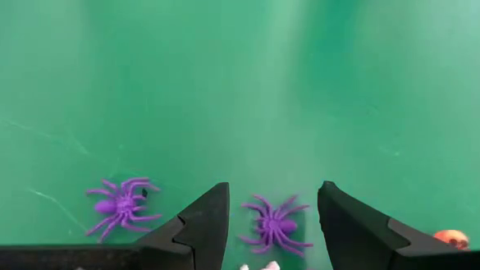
Input: how do i move the hand so it points straight at the purple spider seen at (273, 225), left/right and up/down
Report lengths in cm.
Output: Move 0.0 cm to the left and 2.1 cm down.
Input: how far do I still have to push forward to be even with the purple spider seen at (273, 225)
Report lengths in cm.
Output: Looks like 0.8 cm.
